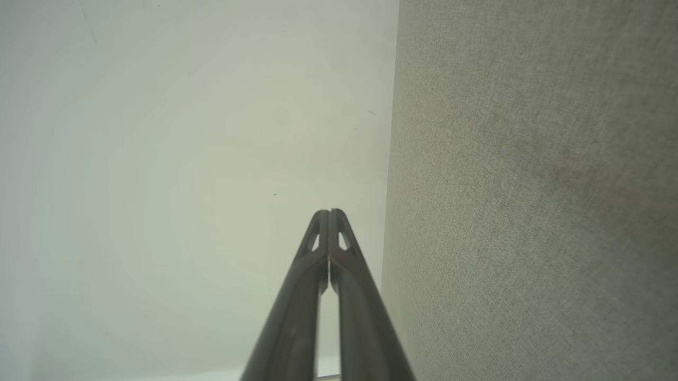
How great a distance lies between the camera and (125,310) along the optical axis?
1.654 ft

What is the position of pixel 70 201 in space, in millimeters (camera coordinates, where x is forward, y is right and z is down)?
(413, -444, -15)

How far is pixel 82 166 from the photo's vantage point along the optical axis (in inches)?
15.45

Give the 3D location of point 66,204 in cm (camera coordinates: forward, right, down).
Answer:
(41.4, -45.3, -0.9)

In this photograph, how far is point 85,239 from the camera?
0.444 metres

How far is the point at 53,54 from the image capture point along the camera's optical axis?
1.037 ft

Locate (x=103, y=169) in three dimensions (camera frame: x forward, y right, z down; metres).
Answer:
(0.394, -0.368, -0.063)

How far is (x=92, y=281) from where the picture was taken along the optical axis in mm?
475

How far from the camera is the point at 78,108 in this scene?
36.2 cm

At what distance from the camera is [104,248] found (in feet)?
1.487

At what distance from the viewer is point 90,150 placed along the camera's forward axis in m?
0.382

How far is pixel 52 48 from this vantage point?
1.018 feet
